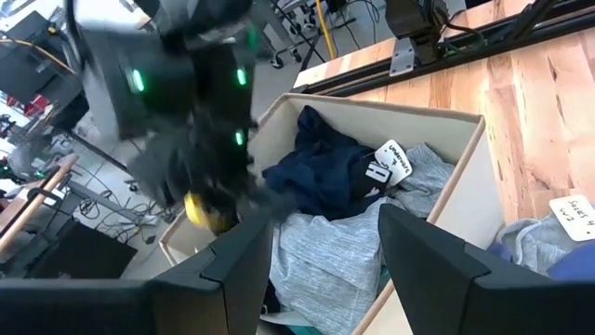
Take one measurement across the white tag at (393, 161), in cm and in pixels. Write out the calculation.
True span ≈ 2.7 cm
Endpoints: (383, 167), (405, 155)
Apparent span = √((405 - 383)² + (167 - 155)²) = 25 px
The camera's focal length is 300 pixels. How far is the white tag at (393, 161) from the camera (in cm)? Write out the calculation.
Depth = focal length × true span / apparent span = 300 × 2.7 / 25 = 32.4 cm
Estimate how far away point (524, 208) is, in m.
0.37
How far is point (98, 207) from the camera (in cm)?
264.5
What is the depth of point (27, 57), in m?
2.11
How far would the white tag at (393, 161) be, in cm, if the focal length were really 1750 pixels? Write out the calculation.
Depth = focal length × true span / apparent span = 1750 × 2.7 / 25 = 189.0 cm
